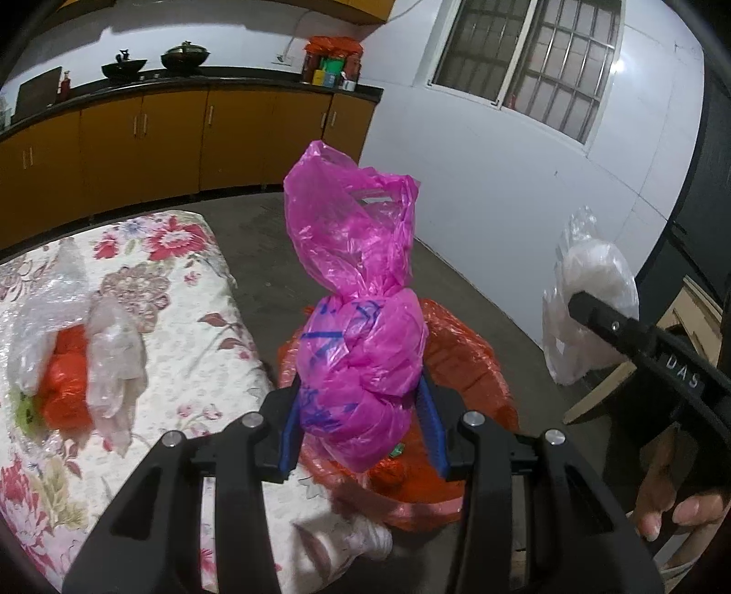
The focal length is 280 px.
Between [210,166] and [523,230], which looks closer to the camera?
[523,230]

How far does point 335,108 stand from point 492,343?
5.561ft

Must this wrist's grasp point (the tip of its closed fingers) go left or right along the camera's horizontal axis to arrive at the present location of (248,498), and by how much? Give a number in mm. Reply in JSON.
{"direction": "left", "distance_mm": 25}

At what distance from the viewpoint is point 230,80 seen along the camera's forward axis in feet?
3.43

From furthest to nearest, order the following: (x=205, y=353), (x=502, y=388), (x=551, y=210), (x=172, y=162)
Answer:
(x=172, y=162) → (x=551, y=210) → (x=502, y=388) → (x=205, y=353)

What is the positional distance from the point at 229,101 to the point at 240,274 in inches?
39.86

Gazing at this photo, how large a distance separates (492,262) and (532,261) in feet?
0.77

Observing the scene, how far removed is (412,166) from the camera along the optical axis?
1.63m

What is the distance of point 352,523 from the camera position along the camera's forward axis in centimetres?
17.2

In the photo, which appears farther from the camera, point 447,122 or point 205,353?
point 447,122

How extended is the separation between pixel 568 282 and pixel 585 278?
1.3cm

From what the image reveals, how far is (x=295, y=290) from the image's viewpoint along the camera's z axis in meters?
1.12

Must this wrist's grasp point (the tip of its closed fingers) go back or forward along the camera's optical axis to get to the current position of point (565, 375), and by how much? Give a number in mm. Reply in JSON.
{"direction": "forward", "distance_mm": 22}

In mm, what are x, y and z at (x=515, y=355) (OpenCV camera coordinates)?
(715, 268, 1171)

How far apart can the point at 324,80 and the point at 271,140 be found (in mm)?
682

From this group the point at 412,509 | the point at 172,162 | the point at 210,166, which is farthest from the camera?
the point at 210,166

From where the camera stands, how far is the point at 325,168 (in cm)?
10.8

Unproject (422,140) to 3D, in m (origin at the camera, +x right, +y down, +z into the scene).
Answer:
(0.364, -0.976, 1.520)

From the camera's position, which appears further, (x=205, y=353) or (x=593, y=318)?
(x=205, y=353)

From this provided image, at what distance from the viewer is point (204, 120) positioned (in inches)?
44.14

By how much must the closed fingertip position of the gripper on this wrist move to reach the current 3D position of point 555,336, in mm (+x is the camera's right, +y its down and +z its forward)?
(131, -9, 27)

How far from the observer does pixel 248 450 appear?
0.06 metres

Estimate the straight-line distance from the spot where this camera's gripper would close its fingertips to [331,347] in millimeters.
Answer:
42

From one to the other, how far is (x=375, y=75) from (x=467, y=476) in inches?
90.46

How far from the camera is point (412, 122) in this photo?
5.006 ft

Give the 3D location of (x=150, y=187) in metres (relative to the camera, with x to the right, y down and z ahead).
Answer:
(-1.207, -0.632, 1.161)

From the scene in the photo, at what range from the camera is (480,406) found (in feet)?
1.12
